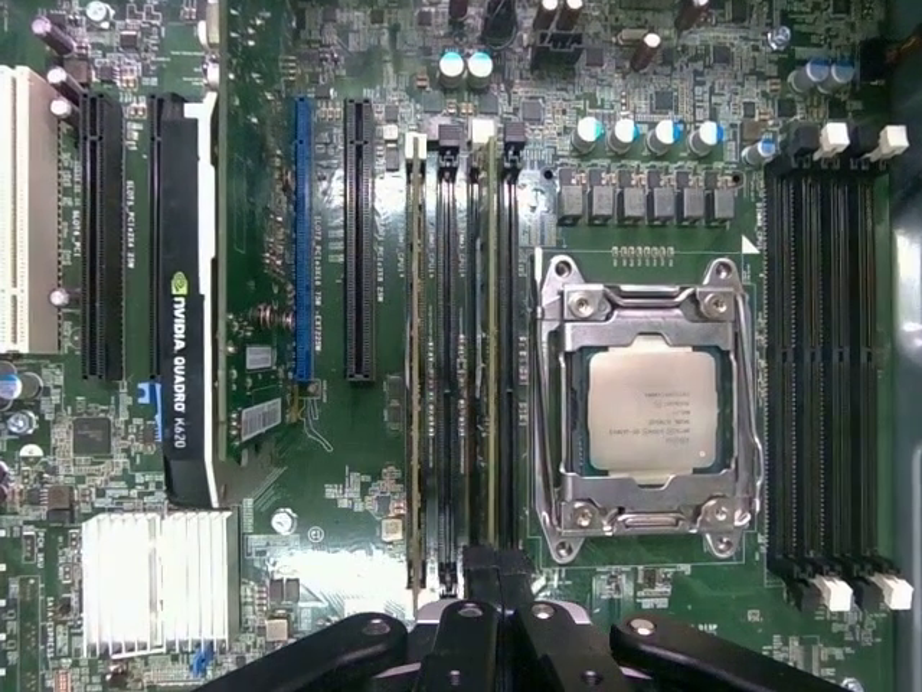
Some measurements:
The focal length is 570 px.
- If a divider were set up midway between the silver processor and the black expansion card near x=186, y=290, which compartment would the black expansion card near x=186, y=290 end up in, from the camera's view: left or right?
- left
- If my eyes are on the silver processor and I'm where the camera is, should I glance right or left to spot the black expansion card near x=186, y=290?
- left
